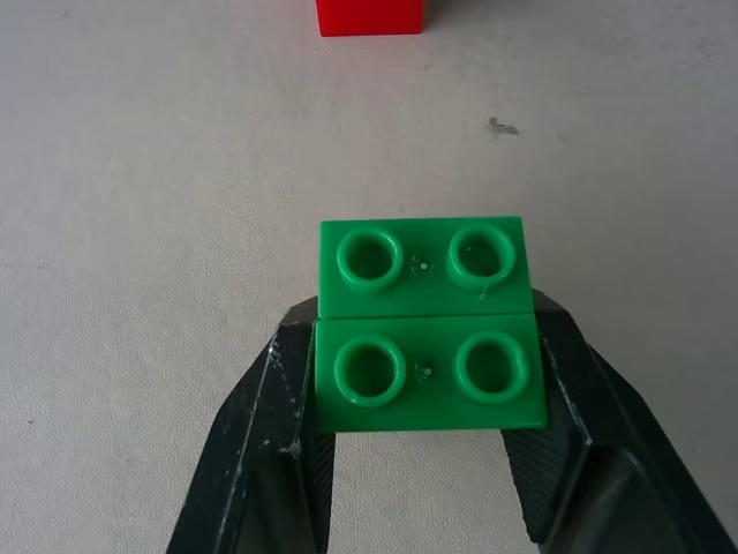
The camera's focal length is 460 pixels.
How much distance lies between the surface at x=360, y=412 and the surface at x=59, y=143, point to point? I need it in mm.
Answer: I'd say 118 millimetres.
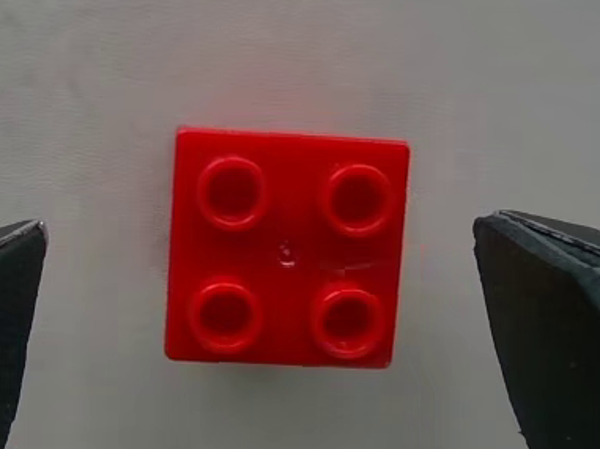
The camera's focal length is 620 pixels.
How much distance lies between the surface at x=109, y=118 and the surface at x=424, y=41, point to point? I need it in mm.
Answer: I'd say 65 millimetres.
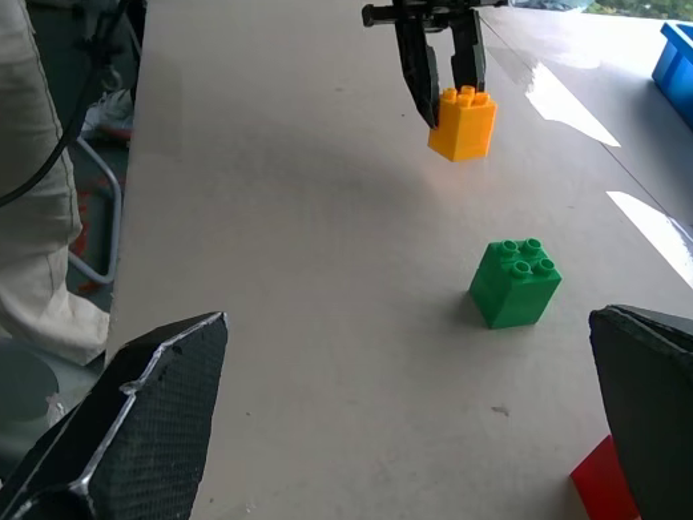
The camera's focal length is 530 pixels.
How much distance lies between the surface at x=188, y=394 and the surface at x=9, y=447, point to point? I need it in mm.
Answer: I'd say 326 millimetres.
